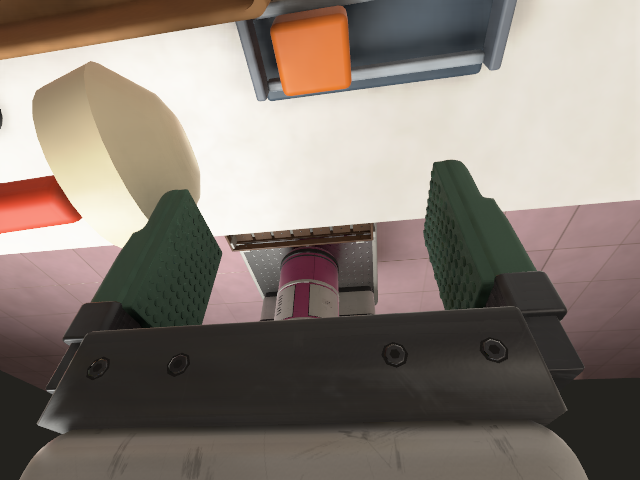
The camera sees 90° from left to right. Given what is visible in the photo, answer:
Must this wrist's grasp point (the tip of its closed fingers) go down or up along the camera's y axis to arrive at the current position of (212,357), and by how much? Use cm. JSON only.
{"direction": "down", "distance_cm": 3.5}

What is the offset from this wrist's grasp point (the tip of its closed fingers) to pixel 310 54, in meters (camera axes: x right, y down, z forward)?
(-0.005, -0.135, 0.123)

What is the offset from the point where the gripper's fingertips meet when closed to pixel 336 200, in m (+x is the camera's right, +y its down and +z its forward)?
(0.026, -0.045, 0.325)

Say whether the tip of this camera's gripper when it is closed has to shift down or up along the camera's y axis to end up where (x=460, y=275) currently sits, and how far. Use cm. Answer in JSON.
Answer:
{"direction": "down", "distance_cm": 2.1}

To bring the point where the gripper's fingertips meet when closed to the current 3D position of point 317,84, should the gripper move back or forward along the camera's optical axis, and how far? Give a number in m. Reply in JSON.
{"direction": "forward", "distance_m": 0.140}

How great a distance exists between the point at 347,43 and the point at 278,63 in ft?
0.186

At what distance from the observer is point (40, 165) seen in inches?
16.62

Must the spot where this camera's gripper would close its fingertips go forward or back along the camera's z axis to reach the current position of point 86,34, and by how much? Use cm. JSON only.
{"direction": "forward", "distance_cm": 8.4}

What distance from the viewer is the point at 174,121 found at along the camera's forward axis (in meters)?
0.172

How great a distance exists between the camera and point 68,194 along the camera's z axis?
0.459 feet

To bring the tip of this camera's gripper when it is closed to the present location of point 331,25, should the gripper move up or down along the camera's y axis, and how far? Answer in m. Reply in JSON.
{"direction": "up", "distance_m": 0.149}

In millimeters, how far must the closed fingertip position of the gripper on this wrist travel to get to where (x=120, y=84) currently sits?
114

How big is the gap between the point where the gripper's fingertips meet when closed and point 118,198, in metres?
0.088

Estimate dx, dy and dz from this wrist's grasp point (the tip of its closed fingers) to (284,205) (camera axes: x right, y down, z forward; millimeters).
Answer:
(-48, -39, 334)

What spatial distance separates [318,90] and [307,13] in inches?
2.17

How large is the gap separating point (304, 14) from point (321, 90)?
2.17 inches

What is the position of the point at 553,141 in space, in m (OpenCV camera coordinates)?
(0.278, -0.117, 0.384)

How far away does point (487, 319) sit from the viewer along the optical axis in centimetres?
6.3

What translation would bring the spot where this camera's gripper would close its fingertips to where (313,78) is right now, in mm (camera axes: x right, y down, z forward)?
(-3, -123, 136)

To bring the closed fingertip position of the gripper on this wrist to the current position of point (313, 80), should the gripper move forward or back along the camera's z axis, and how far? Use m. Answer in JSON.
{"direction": "forward", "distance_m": 0.138}
